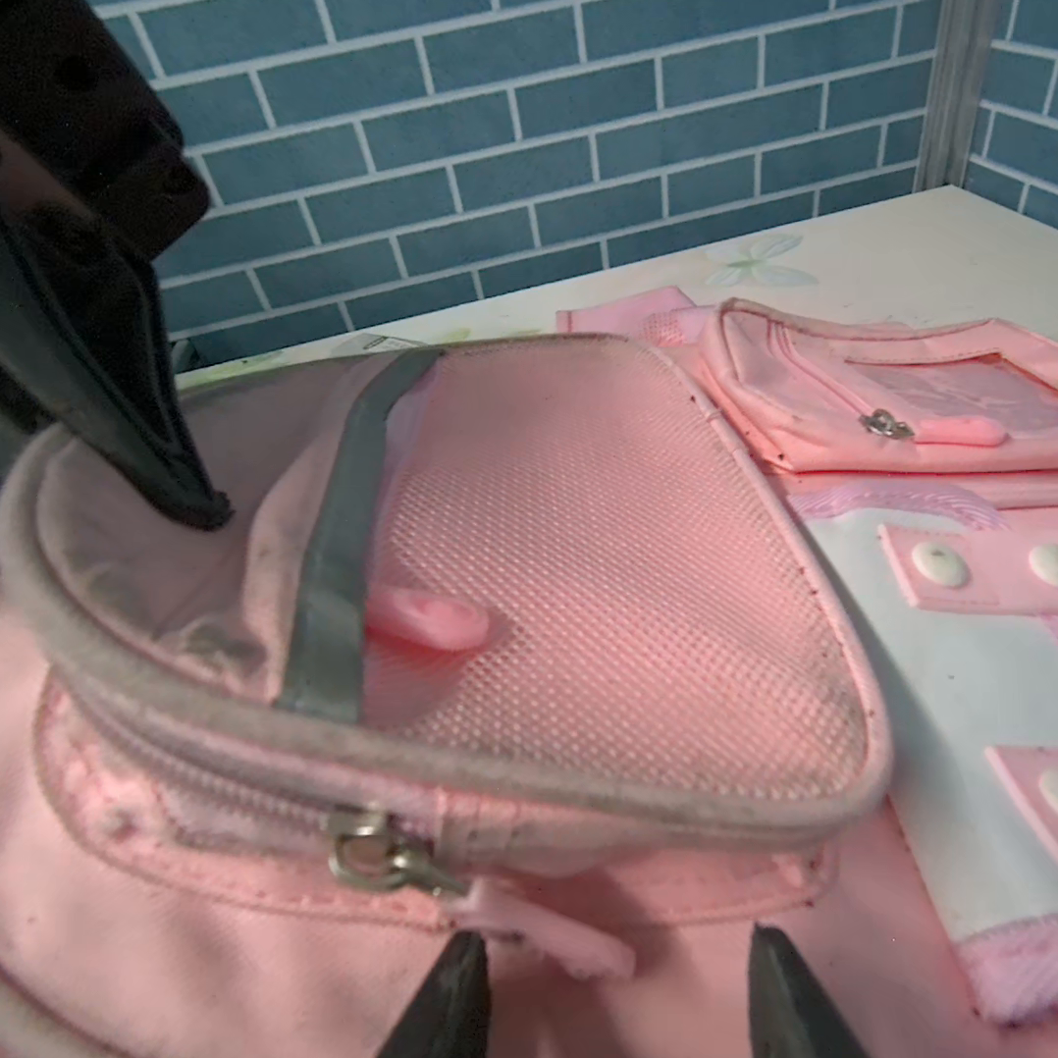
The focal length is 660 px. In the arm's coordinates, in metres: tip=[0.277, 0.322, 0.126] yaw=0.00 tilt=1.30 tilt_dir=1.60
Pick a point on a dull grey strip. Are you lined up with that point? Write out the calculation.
Dull grey strip: pixel (324, 675)
Spot straight below the gripper: (603, 986)
Gap right in the image ≈ -0.037 m
Gap up in the image ≈ 0.027 m
Image right, in the arm's axes = (cos(yaw), sin(yaw)) = (cos(0.00), sin(0.00)) = (1.000, 0.000)
Image up, in the arm's axes = (-sin(yaw), cos(yaw)) = (0.000, 1.000)
Move = gap right * image right + gap up * image up = -0.037 * (1.000, 0.000) + 0.027 * (0.000, 1.000) = (-0.037, 0.027) m
New position = tip + move = (0.277, 0.322) + (-0.037, 0.027) = (0.240, 0.349) m
Distance to move = sqrt((-0.037)^2 + 0.027^2) = 0.046 m
Lined up (within 0.02 m)? 0.046 >= 0.02, so no
